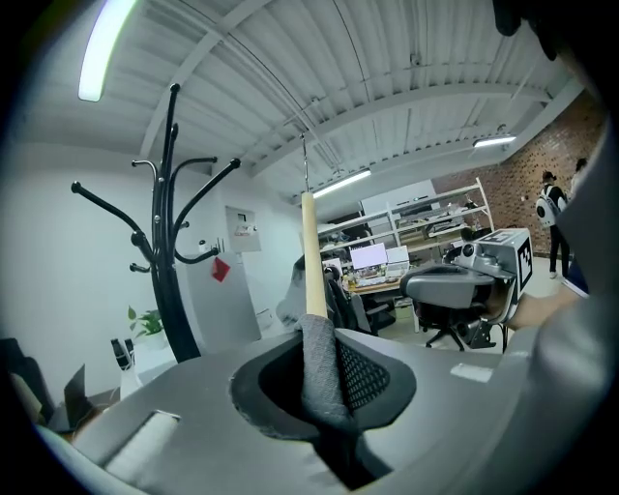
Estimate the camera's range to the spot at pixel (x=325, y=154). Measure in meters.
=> 2.050 m
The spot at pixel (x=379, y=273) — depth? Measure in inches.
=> 83.5 in
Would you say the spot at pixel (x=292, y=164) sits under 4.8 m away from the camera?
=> yes
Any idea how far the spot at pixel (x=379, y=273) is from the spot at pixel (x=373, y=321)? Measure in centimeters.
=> 105.3 cm
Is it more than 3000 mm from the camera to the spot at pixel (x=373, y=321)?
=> no
